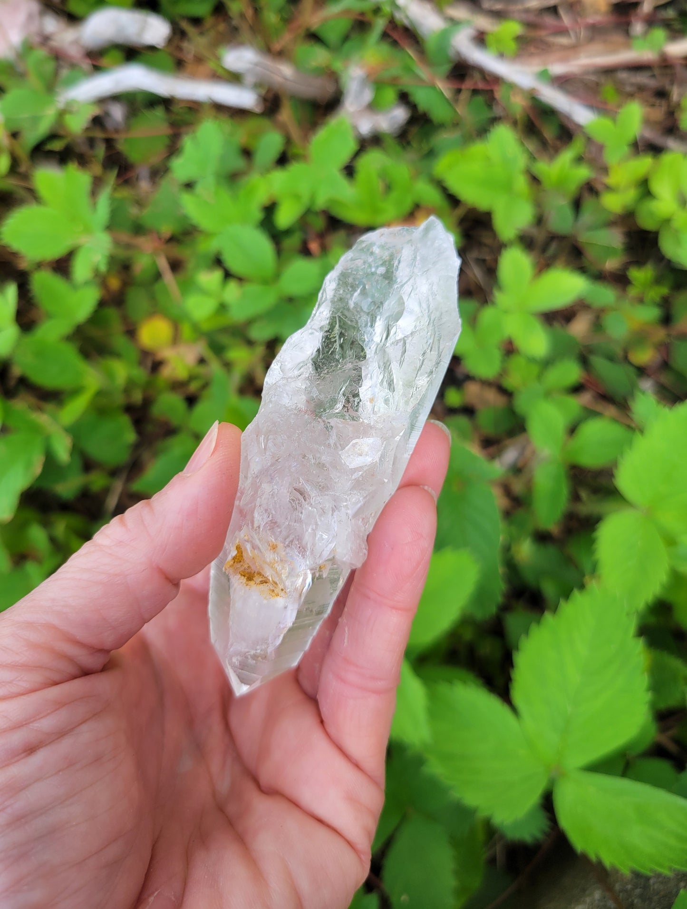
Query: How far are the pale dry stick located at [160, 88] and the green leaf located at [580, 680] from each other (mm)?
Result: About 264 millimetres
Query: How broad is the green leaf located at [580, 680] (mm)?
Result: About 43 millimetres
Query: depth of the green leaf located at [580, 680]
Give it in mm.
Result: About 166 millimetres
